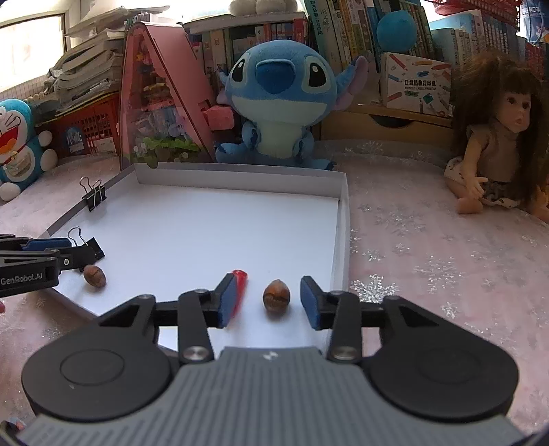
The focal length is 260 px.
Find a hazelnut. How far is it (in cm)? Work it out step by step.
Location: (276, 296)
Endpoints: (262, 294), (289, 302)
Apparent size = sqrt((289 - 262)^2 + (302 - 294)^2) = 28 px
True size: about 1.9 cm
Depth = focal length * true size / apparent size = 260 * 1.9 / 28 = 17.6 cm
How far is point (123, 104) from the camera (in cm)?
31.4
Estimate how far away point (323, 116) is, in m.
0.317
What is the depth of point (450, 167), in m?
0.303
